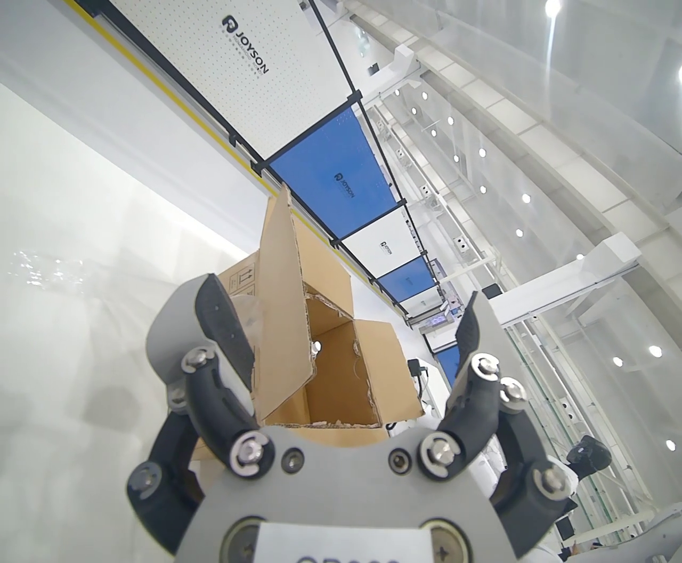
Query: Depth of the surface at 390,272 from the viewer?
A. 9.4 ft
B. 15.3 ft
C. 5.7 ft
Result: B
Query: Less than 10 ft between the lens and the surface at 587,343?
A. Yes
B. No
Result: B
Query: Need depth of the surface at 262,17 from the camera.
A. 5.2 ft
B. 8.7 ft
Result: A
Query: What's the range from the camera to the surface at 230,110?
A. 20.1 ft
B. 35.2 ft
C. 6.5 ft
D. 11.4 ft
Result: C
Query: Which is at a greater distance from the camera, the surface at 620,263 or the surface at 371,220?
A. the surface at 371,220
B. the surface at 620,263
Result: B
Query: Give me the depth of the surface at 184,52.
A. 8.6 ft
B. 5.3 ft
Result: B
